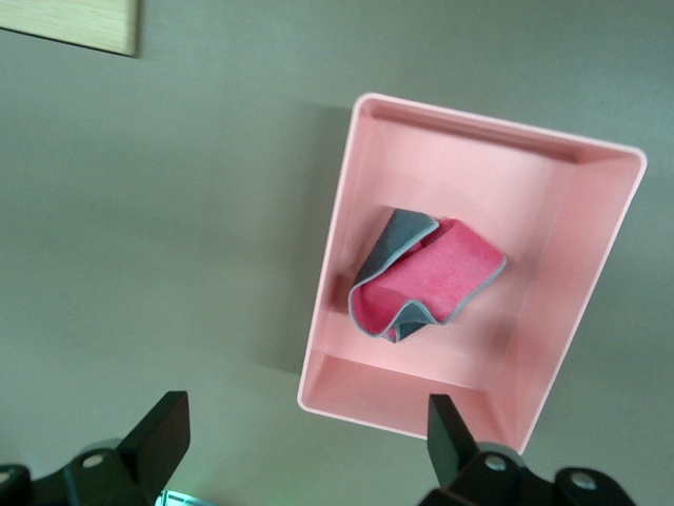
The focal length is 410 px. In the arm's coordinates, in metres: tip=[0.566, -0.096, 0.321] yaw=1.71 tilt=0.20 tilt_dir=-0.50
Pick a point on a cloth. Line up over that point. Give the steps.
Cloth: at (421, 276)
Going straight down, the gripper lands at: (360, 230)
Error right in the image ≈ 0.069 m
Error up in the image ≈ -0.044 m
Image right, in the arm's axes = (cos(yaw), sin(yaw)) = (cos(1.71), sin(1.71)) = (-0.139, 0.990)
Image up, in the arm's axes = (-sin(yaw), cos(yaw)) = (-0.990, -0.139)
Move = error right · image right + error up · image up = 0.069 · (-0.139, 0.990) + (-0.044) · (-0.990, -0.139) = (0.034, 0.074) m
New position = tip + move = (0.566, -0.096) + (0.034, 0.074) = (0.600, -0.022) m
Distance to move = √(0.034² + 0.074²) = 0.081 m
Lined up before the move (within 0.02 m)? 0.081 ≥ 0.02, so no
